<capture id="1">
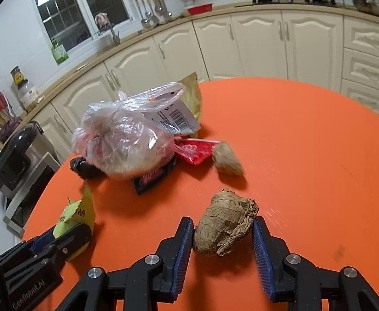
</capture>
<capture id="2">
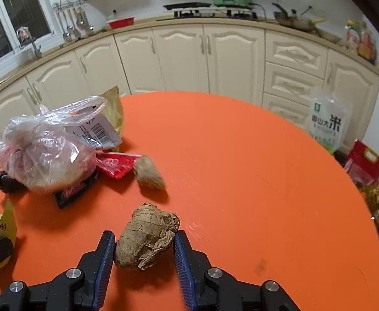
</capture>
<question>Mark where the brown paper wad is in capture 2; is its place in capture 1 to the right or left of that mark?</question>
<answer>right</answer>
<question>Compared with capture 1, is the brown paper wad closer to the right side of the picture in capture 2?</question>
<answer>no</answer>
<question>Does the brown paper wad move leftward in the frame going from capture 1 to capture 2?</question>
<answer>yes</answer>
